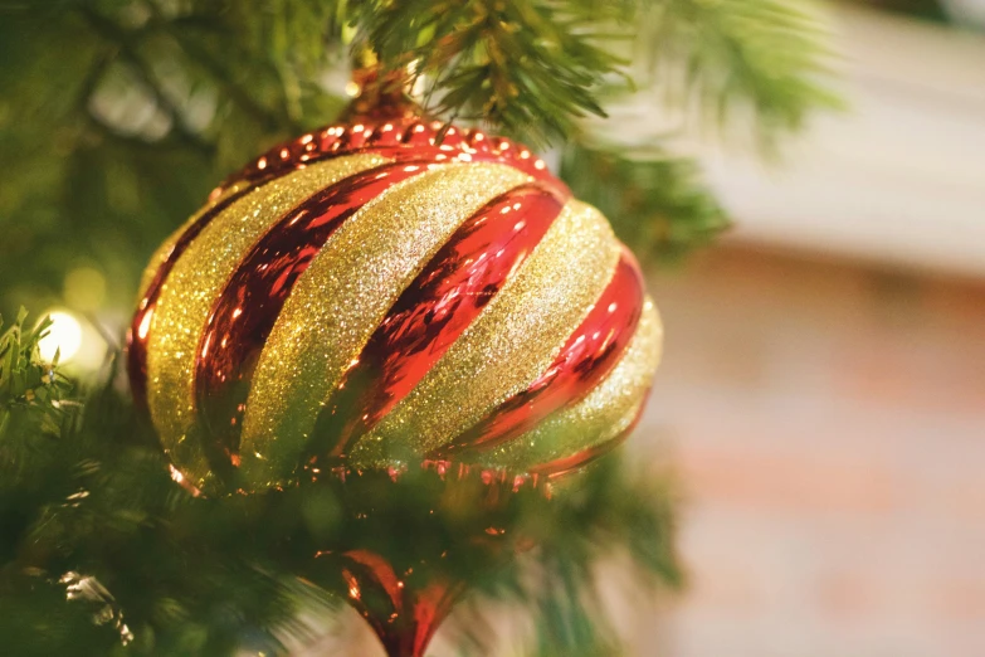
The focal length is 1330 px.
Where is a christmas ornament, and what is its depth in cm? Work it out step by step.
Position in the image: (393, 312)
Edges: (132, 327), (649, 301)
Apparent span = √((649 - 132)² + (327 - 301)²) = 518 px
True span ≈ 8.8 cm
Distance from the camera = focal length × true span / apparent span = 1330 × 8.8 / 518 = 22.6 cm
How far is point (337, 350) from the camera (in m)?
0.22
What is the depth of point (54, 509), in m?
0.20
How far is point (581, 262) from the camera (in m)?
0.23
